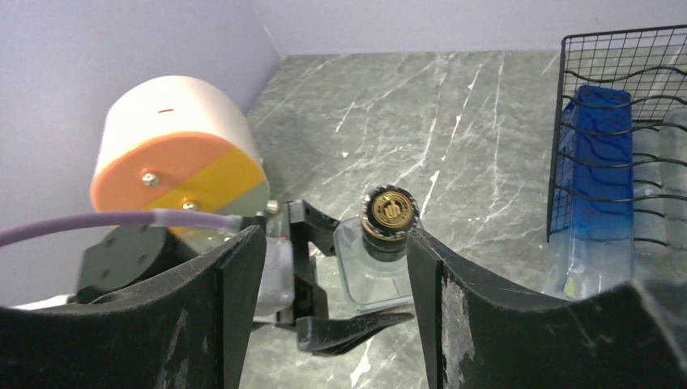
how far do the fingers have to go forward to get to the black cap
The approach-axis offset between the TCP and the black cap is 25 mm.
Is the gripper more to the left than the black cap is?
yes
